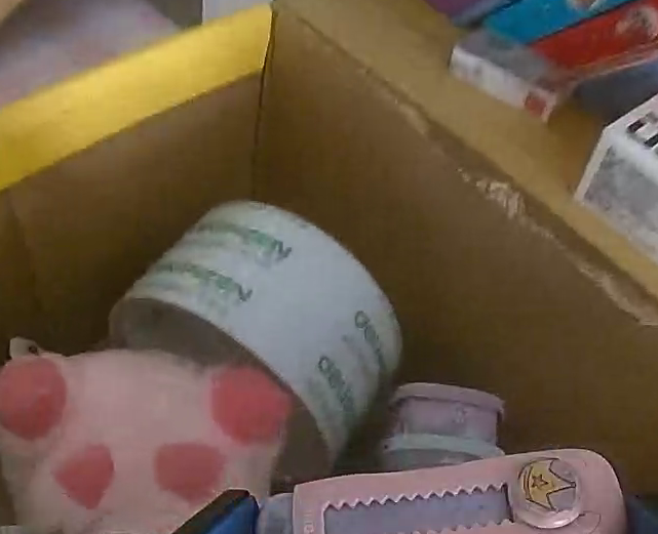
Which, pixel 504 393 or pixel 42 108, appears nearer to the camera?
pixel 42 108

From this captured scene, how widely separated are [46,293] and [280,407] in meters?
0.099

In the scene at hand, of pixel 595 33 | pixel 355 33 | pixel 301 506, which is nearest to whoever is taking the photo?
pixel 301 506

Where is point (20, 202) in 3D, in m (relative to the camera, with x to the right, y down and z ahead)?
(-0.091, -0.020, 0.212)

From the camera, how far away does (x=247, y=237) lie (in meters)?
0.217

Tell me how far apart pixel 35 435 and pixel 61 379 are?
17 millimetres

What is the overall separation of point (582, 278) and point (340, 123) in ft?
0.295

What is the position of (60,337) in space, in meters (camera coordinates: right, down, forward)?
(-0.098, 0.024, 0.265)

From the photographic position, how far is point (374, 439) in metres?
0.217

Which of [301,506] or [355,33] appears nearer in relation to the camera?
[301,506]

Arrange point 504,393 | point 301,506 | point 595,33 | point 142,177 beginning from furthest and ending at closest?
point 595,33 → point 142,177 → point 504,393 → point 301,506

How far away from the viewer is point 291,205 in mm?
273

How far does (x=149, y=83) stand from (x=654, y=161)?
182 mm

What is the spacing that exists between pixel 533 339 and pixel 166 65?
13.3cm

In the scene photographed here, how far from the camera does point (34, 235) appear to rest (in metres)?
0.225

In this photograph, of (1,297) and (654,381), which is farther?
(1,297)

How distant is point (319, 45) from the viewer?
22.6 cm

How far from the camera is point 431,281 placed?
0.742ft

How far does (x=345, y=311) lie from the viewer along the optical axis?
0.209 meters

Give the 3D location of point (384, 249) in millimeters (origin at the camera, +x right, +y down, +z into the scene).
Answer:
(17, -5, 238)

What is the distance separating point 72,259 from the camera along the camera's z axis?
0.245m

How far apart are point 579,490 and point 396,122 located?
117mm

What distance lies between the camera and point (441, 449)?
7.90 inches
